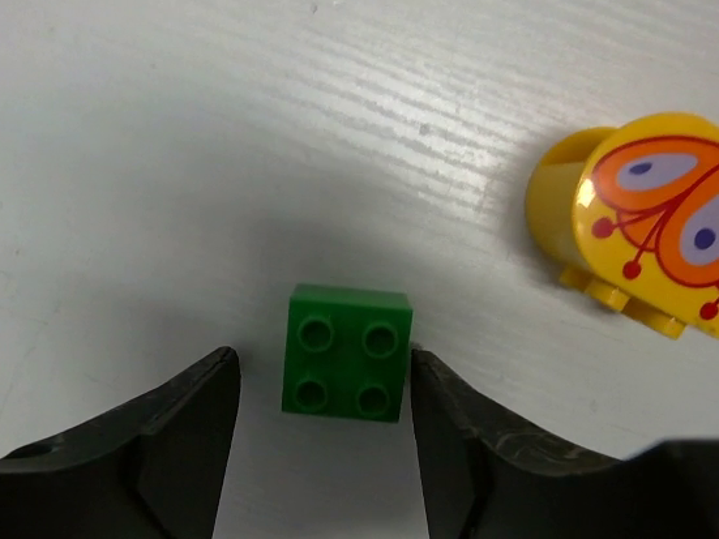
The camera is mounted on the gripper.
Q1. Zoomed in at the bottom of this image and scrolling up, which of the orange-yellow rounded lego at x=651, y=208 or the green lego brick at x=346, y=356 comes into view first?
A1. the green lego brick

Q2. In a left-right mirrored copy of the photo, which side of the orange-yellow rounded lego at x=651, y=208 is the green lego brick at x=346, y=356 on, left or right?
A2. right

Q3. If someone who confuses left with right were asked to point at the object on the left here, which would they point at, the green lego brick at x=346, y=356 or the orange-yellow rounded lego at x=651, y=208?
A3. the orange-yellow rounded lego

